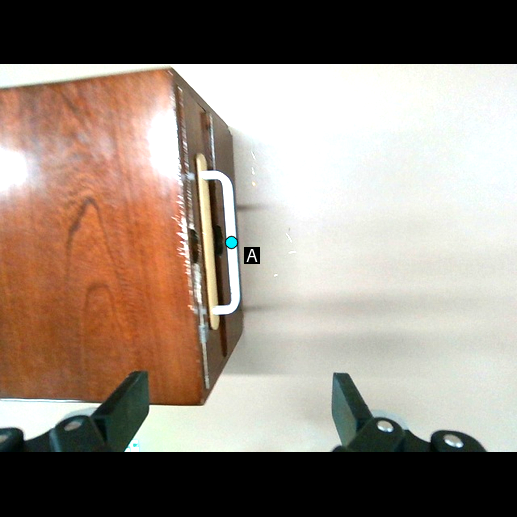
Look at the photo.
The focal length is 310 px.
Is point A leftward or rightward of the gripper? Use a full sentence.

Relative to the end effector, point A falls on the left.

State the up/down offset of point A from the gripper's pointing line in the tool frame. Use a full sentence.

Looking through the wrist camera, the vertical separation between the gripper's forward line and point A is 6.7 cm up.

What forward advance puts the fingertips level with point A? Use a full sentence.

To be level with point A, the gripper must still advance 20.0 cm.

